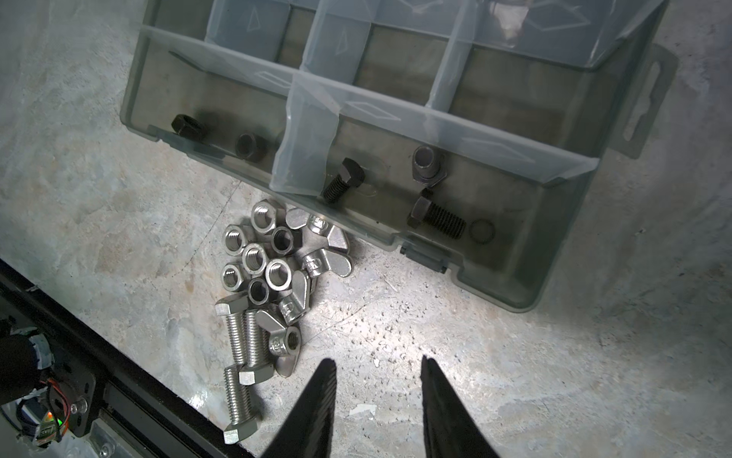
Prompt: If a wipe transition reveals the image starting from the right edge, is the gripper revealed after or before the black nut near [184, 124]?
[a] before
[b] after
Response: [a] before

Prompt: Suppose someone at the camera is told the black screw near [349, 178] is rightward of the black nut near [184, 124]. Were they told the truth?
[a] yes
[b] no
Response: [a] yes

